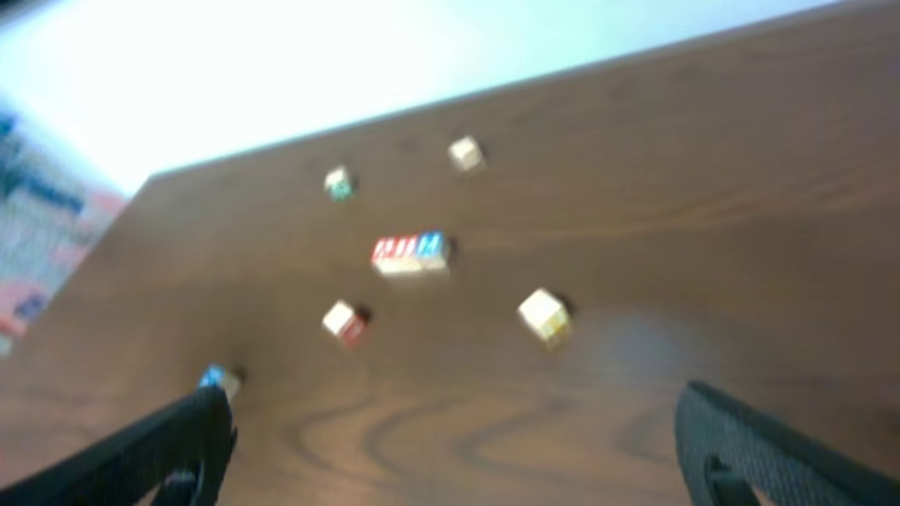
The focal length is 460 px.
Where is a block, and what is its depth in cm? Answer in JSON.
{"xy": [467, 156], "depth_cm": 62.5}
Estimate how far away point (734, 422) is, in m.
0.07
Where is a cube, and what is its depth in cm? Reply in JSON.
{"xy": [542, 311], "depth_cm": 42.3}
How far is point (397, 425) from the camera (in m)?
0.44
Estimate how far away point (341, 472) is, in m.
0.43
